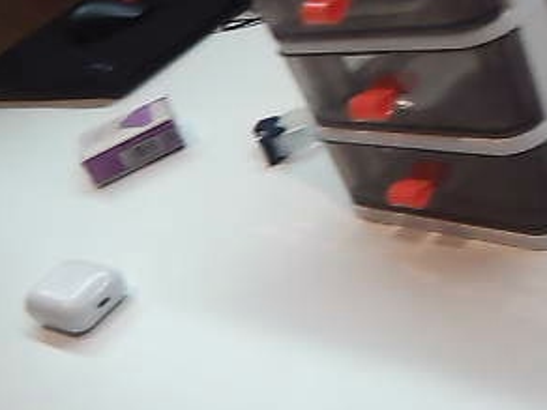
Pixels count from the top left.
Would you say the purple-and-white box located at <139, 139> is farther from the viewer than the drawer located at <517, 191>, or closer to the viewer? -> Farther.
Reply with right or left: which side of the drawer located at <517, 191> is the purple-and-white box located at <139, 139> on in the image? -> Left.
